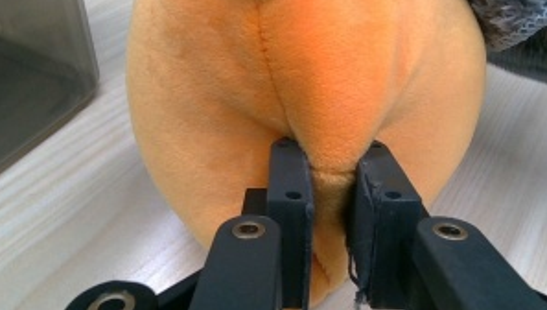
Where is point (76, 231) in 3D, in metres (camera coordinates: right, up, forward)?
(-0.082, -0.032, 0.169)

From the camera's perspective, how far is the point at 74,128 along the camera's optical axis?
21.0 centimetres

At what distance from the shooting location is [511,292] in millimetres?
54

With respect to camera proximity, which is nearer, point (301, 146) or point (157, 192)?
point (301, 146)

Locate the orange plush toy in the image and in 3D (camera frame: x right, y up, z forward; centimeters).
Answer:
[306,67], at (0.7, 1.8, 8.3)

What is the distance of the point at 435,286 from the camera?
0.062m

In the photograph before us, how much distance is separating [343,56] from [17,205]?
0.163 metres

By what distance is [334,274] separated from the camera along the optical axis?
0.348 feet

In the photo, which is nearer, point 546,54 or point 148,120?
point 148,120

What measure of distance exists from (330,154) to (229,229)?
30mm

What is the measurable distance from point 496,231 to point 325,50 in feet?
0.450

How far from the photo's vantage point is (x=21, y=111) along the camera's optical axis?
7.36 inches

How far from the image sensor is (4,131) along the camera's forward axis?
183mm

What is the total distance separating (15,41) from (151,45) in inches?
4.36

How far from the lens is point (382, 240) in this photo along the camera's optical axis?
7.7 cm

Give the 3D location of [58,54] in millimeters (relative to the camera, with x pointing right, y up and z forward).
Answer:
(-102, 48, 192)

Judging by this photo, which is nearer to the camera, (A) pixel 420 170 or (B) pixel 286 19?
(B) pixel 286 19

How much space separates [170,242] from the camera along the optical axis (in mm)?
167
